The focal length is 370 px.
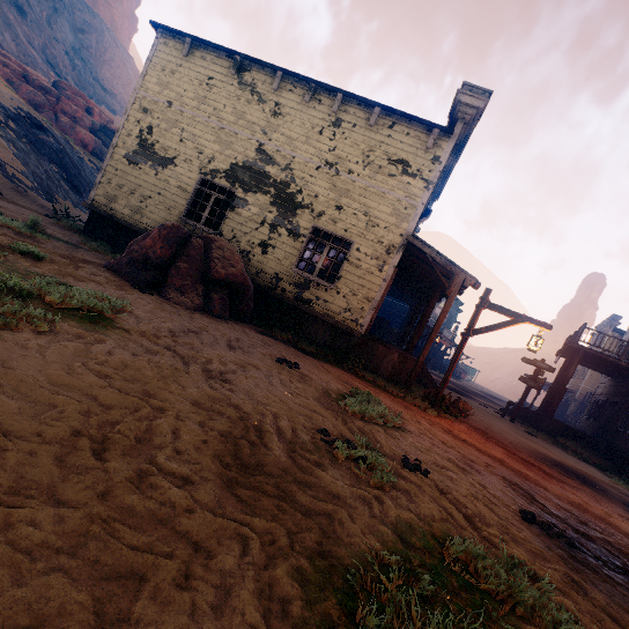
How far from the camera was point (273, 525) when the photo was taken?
214cm

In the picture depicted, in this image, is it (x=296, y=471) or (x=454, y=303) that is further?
(x=454, y=303)

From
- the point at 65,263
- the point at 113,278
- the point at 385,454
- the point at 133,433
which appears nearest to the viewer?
the point at 133,433

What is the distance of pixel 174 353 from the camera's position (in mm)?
4521

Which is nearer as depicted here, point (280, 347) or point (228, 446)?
point (228, 446)

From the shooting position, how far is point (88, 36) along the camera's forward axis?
6077 centimetres

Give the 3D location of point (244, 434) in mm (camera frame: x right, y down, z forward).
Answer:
(-615, 1048, 3205)

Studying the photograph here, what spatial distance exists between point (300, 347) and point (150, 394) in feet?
22.3

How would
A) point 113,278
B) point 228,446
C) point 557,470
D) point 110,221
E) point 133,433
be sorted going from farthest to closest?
point 110,221
point 557,470
point 113,278
point 228,446
point 133,433

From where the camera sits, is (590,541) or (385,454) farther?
(590,541)

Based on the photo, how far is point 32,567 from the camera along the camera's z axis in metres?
1.32

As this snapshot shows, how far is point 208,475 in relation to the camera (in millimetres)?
2373

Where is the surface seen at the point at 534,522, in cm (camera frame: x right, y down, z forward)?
(263, 248, 440)

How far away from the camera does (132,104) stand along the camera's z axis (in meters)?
12.2

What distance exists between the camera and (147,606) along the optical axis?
1.37 m

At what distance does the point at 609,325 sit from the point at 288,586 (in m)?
47.3

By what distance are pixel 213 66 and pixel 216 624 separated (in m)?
14.0

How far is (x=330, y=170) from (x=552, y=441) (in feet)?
49.1

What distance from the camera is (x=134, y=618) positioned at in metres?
1.32

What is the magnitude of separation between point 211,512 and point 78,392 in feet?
4.60

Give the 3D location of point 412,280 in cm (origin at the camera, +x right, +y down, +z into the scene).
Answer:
(429, -149, 1642)

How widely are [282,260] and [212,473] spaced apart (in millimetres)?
9210

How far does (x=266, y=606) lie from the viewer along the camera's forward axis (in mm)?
1617
